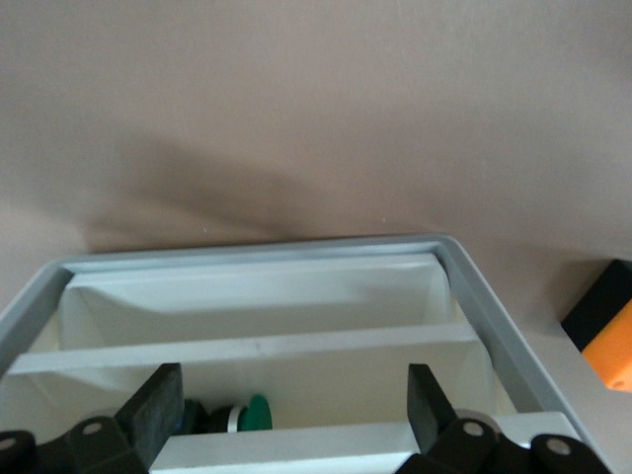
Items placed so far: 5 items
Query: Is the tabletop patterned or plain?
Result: The tabletop is a plain beige with no bold pattern.
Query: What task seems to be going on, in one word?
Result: Sorting
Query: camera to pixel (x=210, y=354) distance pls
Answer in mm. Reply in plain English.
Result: 202 mm, roughly.
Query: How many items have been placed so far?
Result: So far, 5 items have been placed.
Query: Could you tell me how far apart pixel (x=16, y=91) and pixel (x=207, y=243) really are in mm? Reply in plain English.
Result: Best guess: 137 mm.
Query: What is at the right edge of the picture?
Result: A black and orange block-like object
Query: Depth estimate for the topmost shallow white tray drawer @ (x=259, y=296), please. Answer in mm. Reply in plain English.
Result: Looks like 274 mm.
